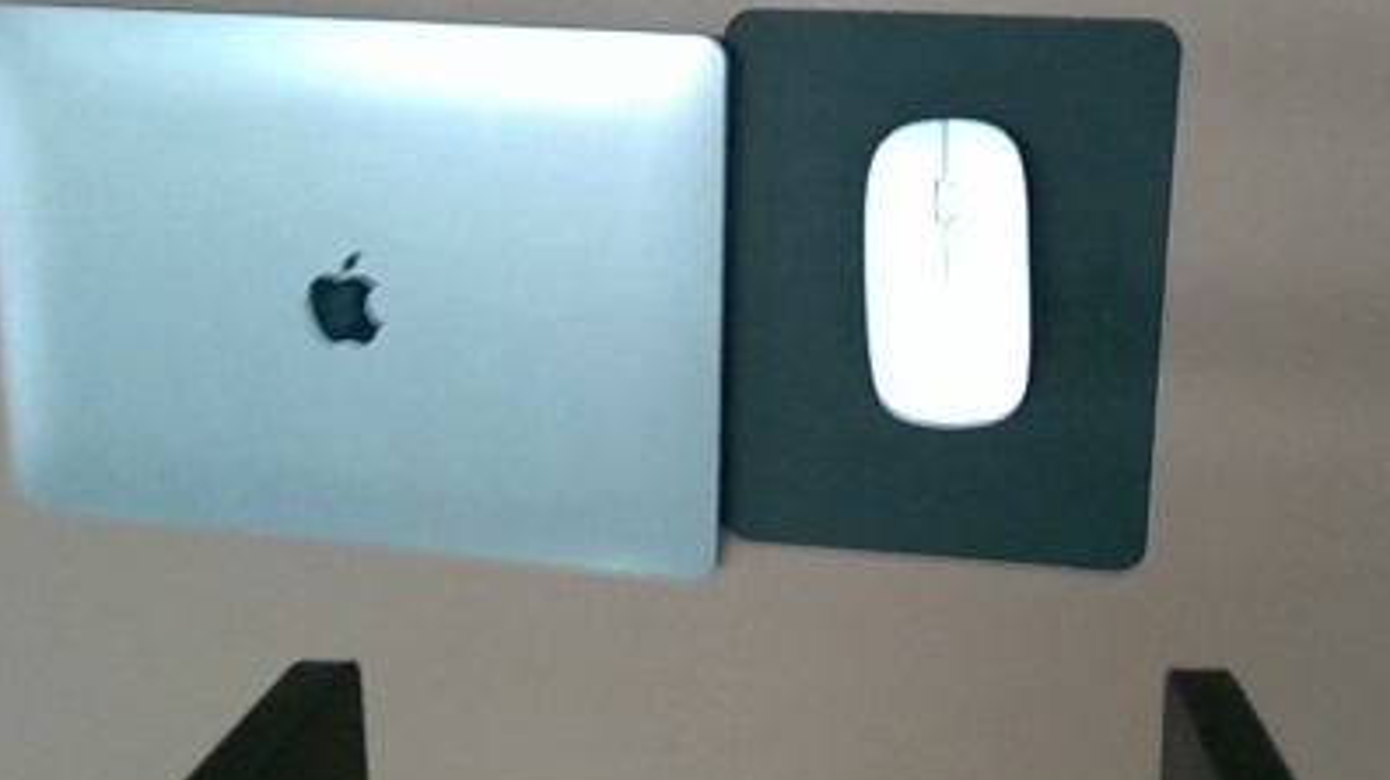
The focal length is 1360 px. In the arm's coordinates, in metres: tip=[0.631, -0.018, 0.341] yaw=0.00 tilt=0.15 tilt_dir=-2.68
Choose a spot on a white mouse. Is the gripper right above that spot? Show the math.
White mouse: pixel (950, 208)
Spot straight below the gripper: (943, 257)
Offset right in the image ≈ 0.003 m
Offset up in the image ≈ 0.018 m
Image right, in the arm's axes = (cos(yaw), sin(yaw)) = (cos(0.00), sin(0.00)) = (1.000, 0.000)
Image up, in the arm's axes = (-sin(yaw), cos(yaw)) = (0.000, 1.000)
Move = offset right × image right + offset up × image up = 0.003 × (1.000, 0.000) + 0.018 × (0.000, 1.000) = (0.003, 0.018) m
New position = tip + move = (0.631, -0.018) + (0.003, 0.018) = (0.634, 0.000) m
Length of the move = √(0.003² + 0.018²) = 0.018 m
Lined up (within 0.02 m)? 0.018 < 0.02, so yes
